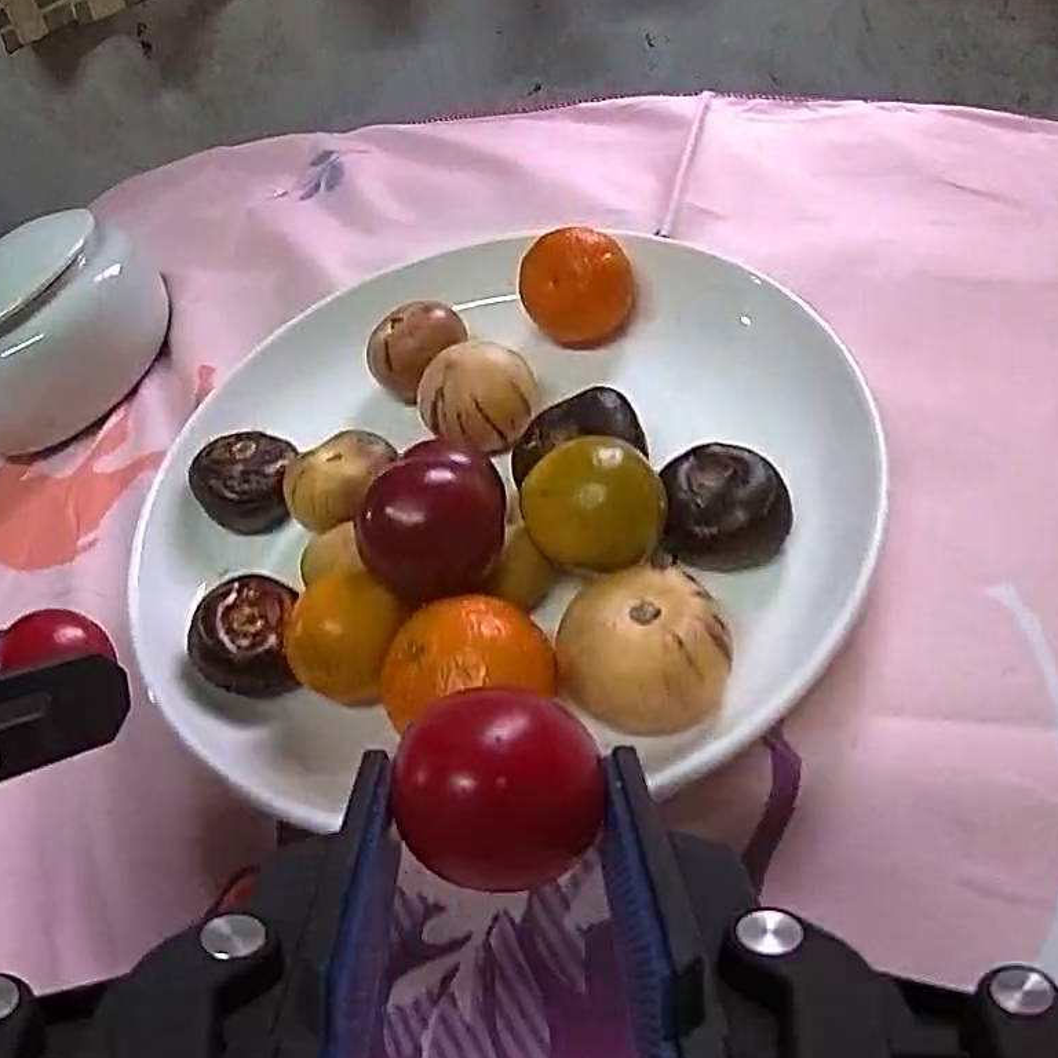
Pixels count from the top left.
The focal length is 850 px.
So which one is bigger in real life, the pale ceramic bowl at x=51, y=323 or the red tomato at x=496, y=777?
The pale ceramic bowl.
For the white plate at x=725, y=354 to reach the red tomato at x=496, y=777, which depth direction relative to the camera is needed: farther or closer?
Closer.
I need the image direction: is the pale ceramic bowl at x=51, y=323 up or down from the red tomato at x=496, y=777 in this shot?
Up.
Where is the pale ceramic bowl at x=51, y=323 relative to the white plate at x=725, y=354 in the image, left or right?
Left.
